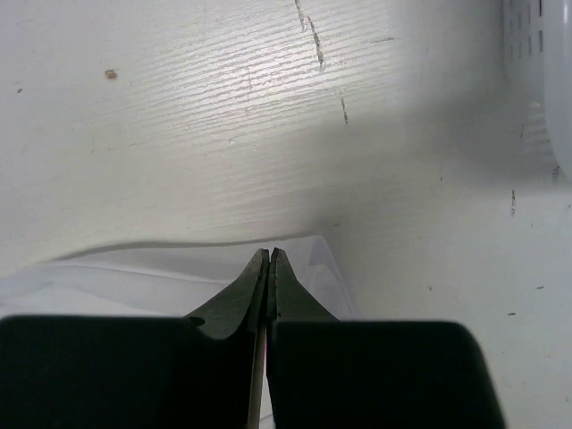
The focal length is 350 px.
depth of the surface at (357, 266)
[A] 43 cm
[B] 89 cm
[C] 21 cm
[C]
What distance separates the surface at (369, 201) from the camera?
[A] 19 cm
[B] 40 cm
[A]
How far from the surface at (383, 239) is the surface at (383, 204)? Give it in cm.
2 cm.
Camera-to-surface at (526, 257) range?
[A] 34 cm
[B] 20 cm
[B]
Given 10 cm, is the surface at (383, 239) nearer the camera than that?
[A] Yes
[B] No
[B]
